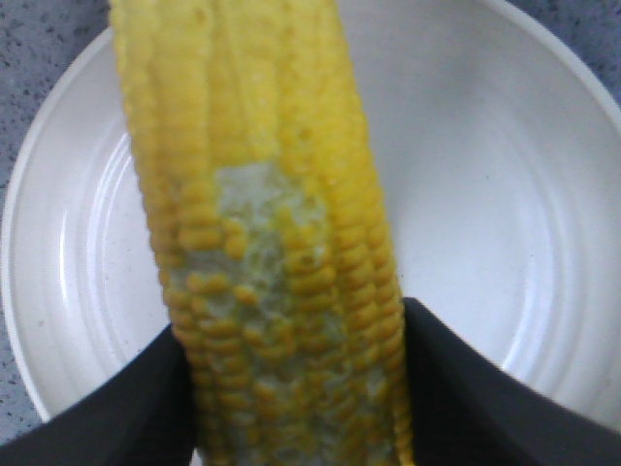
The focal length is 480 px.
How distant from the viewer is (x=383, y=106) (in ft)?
0.490

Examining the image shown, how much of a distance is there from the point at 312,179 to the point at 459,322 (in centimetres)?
9.9

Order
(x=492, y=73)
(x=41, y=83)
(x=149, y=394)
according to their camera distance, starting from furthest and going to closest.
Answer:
(x=41, y=83) → (x=492, y=73) → (x=149, y=394)

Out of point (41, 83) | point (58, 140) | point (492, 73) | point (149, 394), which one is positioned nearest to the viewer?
point (149, 394)

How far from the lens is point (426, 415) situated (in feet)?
0.313

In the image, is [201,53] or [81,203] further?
[81,203]

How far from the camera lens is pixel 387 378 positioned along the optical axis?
0.319ft

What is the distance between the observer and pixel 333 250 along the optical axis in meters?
0.085

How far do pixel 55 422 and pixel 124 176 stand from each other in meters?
0.109

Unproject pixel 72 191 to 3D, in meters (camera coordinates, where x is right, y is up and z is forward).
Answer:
(-0.077, 0.008, 0.166)

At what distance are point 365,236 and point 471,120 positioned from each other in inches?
3.09

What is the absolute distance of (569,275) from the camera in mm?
145

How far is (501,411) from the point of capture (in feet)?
0.226

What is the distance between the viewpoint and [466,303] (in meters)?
0.155

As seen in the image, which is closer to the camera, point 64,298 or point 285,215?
point 285,215

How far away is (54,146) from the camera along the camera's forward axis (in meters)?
0.159

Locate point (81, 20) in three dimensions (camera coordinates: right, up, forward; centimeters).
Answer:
(-7.7, 7.0, 17.3)

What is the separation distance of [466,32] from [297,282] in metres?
0.092

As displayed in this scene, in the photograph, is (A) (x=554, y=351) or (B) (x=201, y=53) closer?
(B) (x=201, y=53)

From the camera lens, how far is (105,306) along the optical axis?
0.579ft

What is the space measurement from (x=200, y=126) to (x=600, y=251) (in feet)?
0.402

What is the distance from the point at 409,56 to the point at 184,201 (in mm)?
92

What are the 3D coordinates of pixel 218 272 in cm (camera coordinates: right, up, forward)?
(-1.4, -1.0, 8.5)
